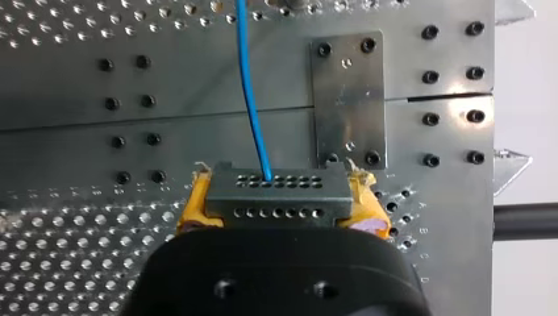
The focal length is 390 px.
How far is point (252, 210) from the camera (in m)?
0.116
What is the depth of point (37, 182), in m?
0.340
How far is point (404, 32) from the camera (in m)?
0.279
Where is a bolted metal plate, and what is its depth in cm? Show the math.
Pixel: (348, 55)
Edge pixels: (347, 35), (350, 159)
Apparent size = √((350 − 347)² + (159 − 35)²) = 124 px
Physical size ≈ 8.9 cm
Distance = focal length × physical size ÷ apparent size = 390 × 8.9 ÷ 124 = 28.0 cm
